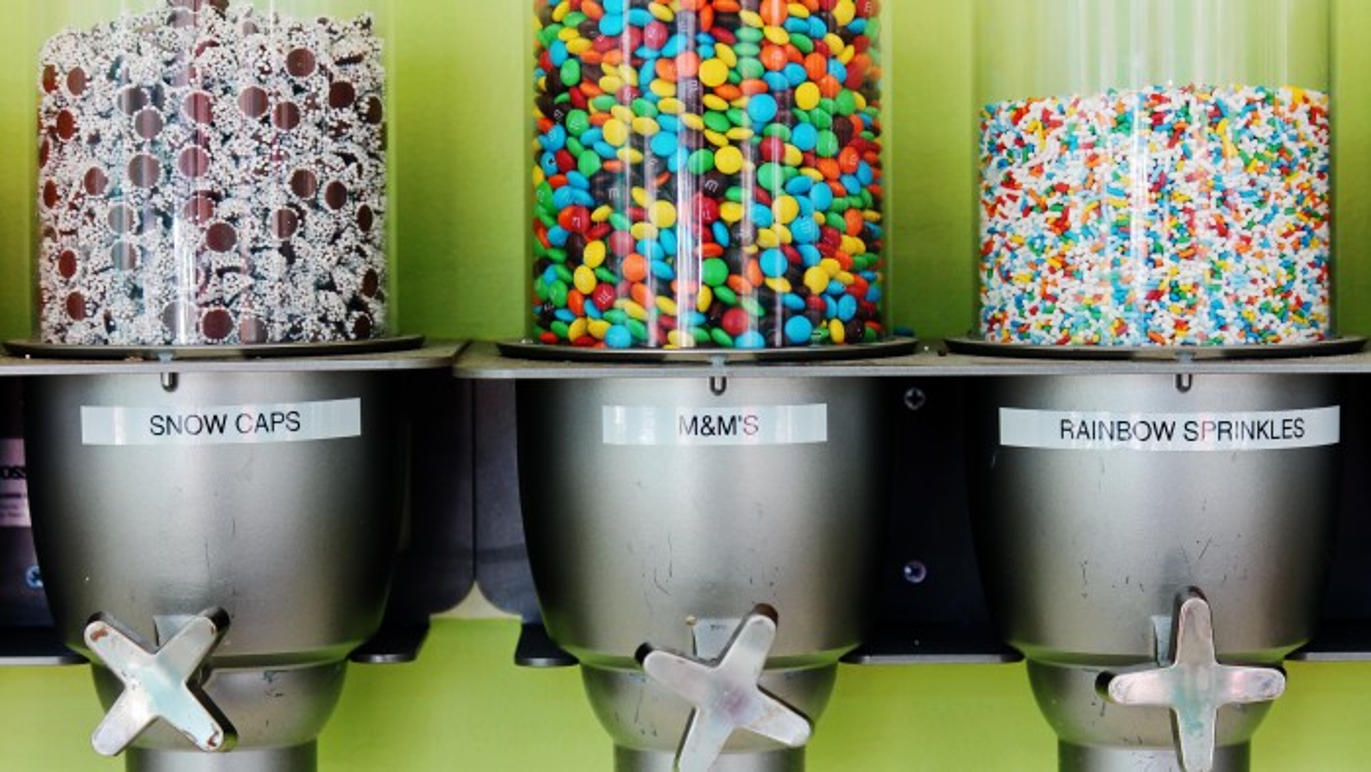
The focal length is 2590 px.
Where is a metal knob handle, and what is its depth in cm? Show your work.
Pixel: (159, 682)
Opposite edges: (93, 618), (228, 749)
Apparent size = √((228 - 93)² + (749 - 618)²) = 188 px
Physical size ≈ 7.3 cm
Depth = focal length × physical size / apparent size = 2590 × 7.3 / 188 = 100.6 cm
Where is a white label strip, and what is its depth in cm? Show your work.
Pixel: (1168, 432)
Opposite edges: (999, 432), (1336, 432)
Apparent size = 1336 - 999 = 337 px
Physical size ≈ 13.5 cm
Depth = focal length × physical size / apparent size = 2590 × 13.5 / 337 = 103.8 cm
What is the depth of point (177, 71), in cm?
104.0
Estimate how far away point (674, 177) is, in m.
1.045
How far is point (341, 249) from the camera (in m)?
1.076
